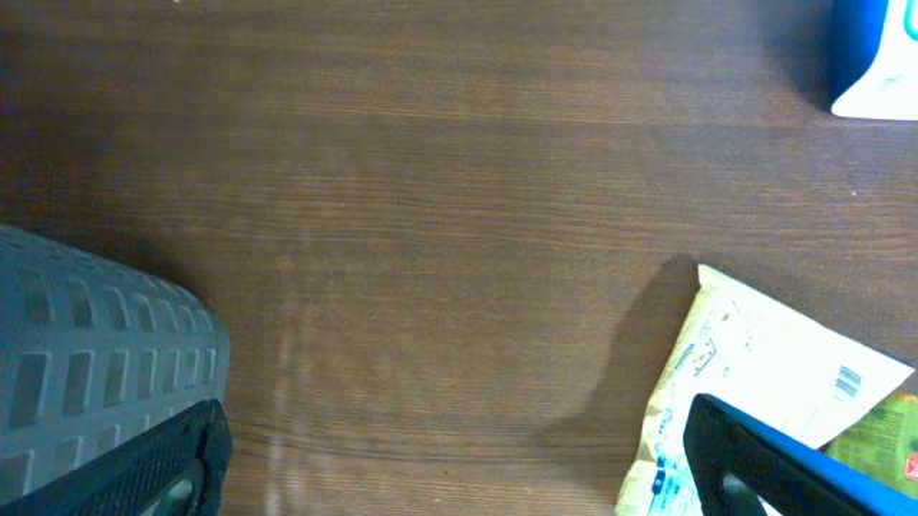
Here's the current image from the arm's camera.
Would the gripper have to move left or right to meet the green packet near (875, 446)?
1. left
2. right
2.
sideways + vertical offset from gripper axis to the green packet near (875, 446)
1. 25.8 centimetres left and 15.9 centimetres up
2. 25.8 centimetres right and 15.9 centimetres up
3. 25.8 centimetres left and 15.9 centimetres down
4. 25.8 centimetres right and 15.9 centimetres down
4.
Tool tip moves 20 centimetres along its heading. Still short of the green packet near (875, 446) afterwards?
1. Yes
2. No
2.
